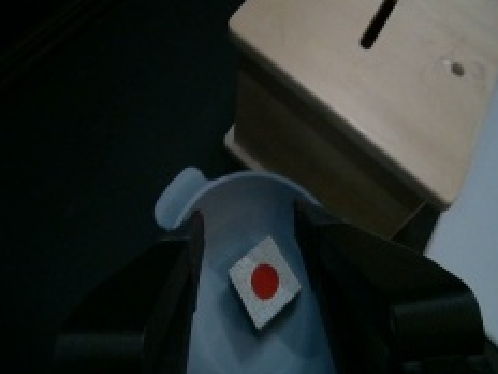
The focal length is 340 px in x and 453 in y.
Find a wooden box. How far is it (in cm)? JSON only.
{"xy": [370, 69], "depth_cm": 19.7}
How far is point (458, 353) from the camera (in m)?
0.072
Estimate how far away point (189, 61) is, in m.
0.326
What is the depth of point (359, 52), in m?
0.201
